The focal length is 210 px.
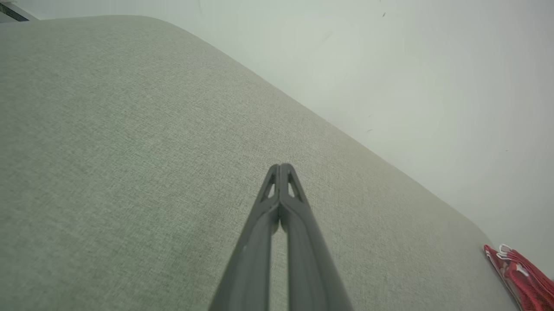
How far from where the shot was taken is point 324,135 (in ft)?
1.248

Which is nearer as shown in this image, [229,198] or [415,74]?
[229,198]

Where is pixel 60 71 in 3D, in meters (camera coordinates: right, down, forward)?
(-0.208, -0.089, 0.187)

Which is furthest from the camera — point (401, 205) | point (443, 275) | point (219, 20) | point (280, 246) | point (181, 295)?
point (219, 20)

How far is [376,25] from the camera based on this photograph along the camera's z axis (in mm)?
498

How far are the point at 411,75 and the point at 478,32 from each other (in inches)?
6.53

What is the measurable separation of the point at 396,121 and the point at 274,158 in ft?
1.725

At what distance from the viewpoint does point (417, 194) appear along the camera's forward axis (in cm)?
43.1

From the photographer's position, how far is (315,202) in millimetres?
240

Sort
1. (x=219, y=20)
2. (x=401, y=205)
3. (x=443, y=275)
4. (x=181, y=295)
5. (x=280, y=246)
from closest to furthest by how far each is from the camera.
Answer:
(x=181, y=295)
(x=280, y=246)
(x=443, y=275)
(x=401, y=205)
(x=219, y=20)

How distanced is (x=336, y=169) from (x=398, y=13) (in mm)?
448

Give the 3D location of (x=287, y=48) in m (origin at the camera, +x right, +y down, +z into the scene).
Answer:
(0.025, -0.309, 0.556)

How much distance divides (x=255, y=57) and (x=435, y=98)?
51.2cm

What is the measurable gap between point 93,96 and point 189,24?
0.488 m

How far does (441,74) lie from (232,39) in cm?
56.1

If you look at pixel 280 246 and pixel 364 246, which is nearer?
pixel 280 246

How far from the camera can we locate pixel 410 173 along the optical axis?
70.3 centimetres

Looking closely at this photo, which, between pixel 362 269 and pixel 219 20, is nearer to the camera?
pixel 362 269

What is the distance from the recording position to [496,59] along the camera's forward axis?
48.8cm

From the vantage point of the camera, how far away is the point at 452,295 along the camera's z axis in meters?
0.262

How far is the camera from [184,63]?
30.1 cm

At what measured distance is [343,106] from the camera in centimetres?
61.9

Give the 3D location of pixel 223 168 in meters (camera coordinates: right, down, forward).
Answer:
(-0.053, 0.005, 0.206)
